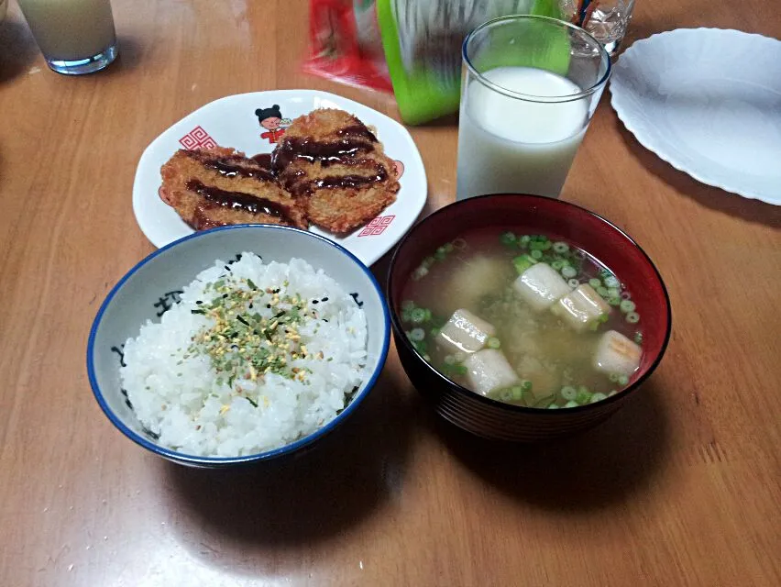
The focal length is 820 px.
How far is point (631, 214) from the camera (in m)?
0.458
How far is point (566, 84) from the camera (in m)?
0.419
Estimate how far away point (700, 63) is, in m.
0.542
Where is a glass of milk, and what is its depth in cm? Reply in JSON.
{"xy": [526, 104], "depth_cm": 39.2}
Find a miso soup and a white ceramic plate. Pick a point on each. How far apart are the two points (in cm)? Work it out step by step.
Miso soup: at (523, 320), depth ≈ 35.3 cm
White ceramic plate: at (248, 139), depth ≈ 48.3 cm
Gap across the image ≈ 17.3 cm
Depth gap = 48.3 - 35.3 = 13.0 cm
Total distance = √(gap across the image² + depth gap²) = √(17.3² + 13.0²) = 21.6 cm
